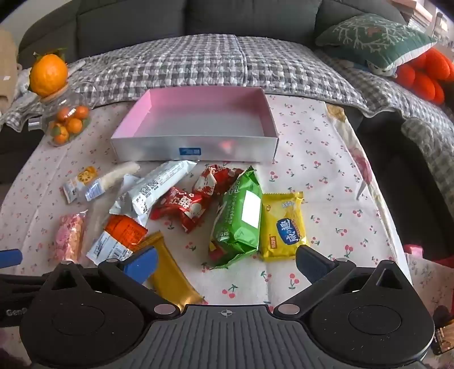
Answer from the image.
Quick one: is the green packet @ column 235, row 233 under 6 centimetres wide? yes
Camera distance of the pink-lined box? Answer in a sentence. The distance between the camera and the pink-lined box comes out to 38.3 centimetres.
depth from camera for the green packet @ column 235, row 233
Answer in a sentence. The depth at the green packet @ column 235, row 233 is 19.4 centimetres.
